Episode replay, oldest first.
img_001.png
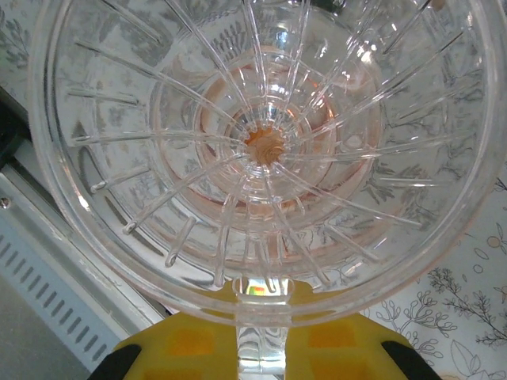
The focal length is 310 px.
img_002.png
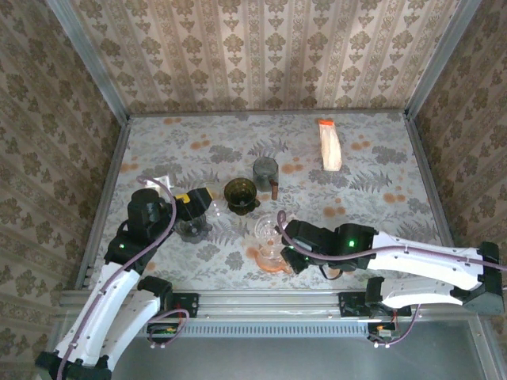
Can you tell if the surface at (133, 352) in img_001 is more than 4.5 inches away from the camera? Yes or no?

No

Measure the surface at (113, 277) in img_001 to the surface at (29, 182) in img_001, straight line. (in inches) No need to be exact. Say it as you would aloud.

Five inches

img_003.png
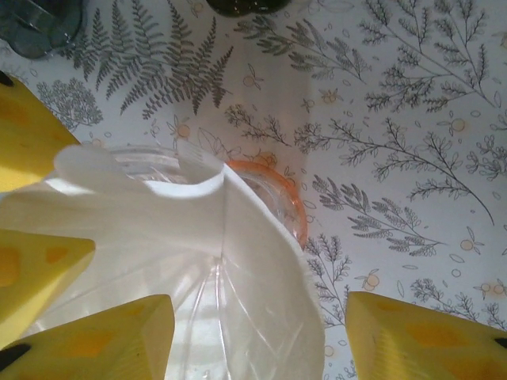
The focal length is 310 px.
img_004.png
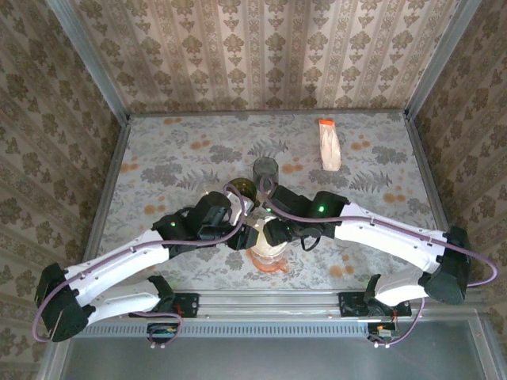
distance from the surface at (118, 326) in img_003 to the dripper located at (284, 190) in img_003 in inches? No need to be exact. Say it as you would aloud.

Seven inches

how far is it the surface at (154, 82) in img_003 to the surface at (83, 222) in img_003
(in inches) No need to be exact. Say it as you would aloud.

Seven inches

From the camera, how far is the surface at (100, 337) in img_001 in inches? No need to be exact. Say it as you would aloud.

Ten inches

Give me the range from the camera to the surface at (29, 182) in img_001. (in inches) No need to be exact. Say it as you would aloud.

Eleven inches

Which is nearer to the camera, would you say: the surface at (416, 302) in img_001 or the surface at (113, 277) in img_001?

The surface at (416, 302) in img_001

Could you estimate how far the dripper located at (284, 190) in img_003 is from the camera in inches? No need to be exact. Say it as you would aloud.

Ten inches

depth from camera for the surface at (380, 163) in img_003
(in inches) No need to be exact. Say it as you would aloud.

Nine inches

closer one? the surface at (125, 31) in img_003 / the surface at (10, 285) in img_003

The surface at (10, 285) in img_003

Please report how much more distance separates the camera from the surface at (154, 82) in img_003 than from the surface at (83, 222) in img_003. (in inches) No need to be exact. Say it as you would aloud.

Six inches

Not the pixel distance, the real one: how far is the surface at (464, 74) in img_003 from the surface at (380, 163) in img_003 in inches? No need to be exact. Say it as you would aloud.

Three inches

